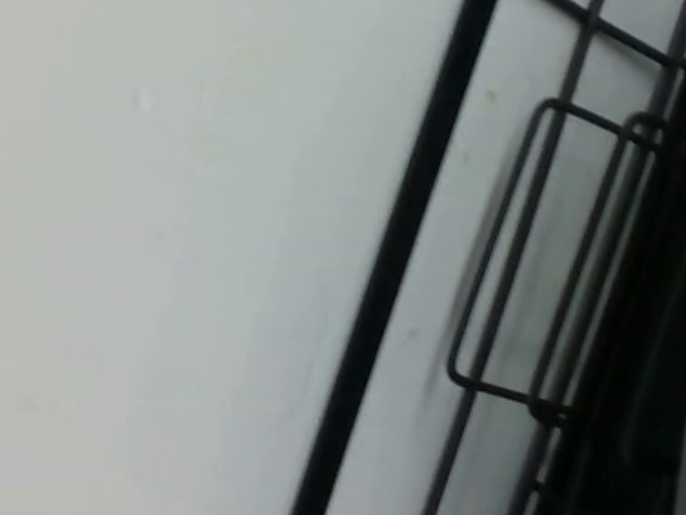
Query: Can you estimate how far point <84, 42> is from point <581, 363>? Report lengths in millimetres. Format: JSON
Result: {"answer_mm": 189}
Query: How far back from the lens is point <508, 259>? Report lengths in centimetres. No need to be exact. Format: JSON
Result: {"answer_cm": 31}
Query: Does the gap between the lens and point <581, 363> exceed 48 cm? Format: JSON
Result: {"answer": false}
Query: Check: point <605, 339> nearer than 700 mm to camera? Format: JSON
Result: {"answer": true}
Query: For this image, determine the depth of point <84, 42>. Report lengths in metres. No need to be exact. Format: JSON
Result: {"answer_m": 0.22}
